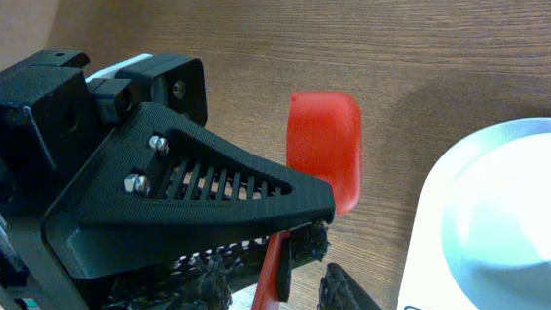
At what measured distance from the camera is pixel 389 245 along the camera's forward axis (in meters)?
0.29

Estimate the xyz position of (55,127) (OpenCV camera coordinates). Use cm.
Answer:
(-6.3, -0.8, 9.2)

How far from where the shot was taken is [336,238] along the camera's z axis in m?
0.31

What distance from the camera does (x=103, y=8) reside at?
585 millimetres

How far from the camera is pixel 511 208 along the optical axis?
0.22 meters

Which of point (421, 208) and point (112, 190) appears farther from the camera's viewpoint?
point (421, 208)

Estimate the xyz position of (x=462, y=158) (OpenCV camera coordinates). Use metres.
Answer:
(0.144, 0.003, 0.243)

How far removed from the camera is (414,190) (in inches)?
11.24

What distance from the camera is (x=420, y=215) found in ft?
0.85

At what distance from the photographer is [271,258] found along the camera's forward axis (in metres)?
0.10

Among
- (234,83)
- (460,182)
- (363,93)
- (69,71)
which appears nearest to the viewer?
(69,71)

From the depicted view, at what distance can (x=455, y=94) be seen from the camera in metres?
0.28

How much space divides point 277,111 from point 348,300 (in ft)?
1.02

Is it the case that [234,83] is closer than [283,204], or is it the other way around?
[283,204]

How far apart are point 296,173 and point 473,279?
17.1cm

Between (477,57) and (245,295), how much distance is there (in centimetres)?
32.8

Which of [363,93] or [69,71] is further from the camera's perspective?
[363,93]

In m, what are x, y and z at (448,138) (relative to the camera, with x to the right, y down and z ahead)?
(0.153, -0.015, 0.280)

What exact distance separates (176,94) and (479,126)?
0.25 meters

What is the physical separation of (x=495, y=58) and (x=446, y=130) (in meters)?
0.07

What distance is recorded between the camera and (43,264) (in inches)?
3.08

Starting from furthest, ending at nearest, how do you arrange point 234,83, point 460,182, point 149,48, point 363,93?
1. point 149,48
2. point 234,83
3. point 363,93
4. point 460,182

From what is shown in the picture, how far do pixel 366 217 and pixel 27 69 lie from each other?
27.4 centimetres
